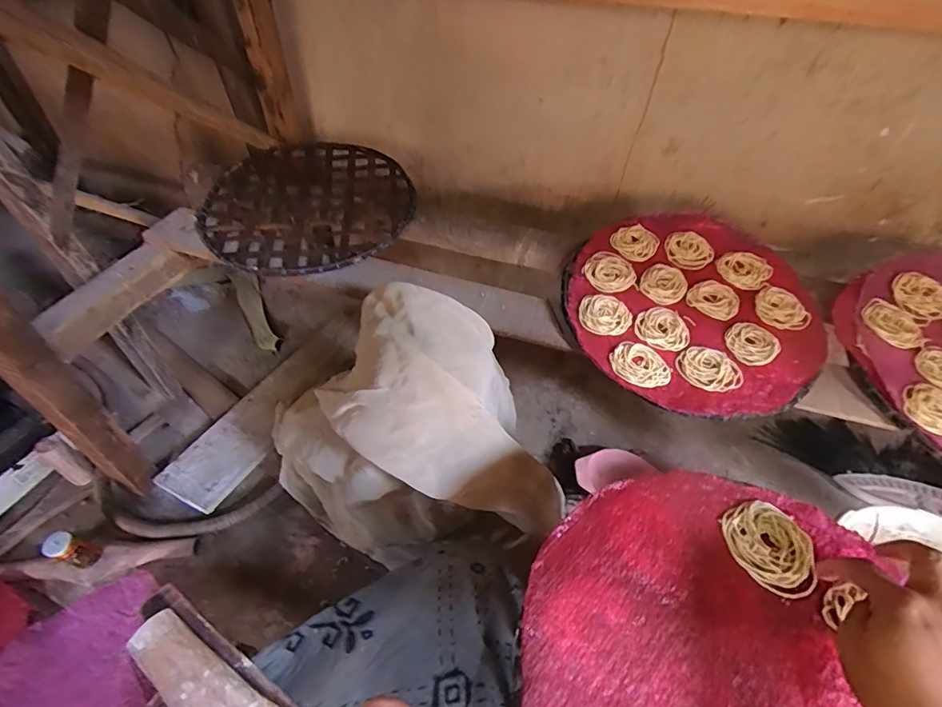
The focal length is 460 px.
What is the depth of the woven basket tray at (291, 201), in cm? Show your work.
Opposite edges: (196, 220), (415, 196)
Physical size ≈ 37.6 cm
Apparent size = √((415 - 196)² + (220 - 196)²) = 220 px
Distance from the camera = focal length · physical size / apparent size = 460 · 37.6 / 220 = 78.6 cm
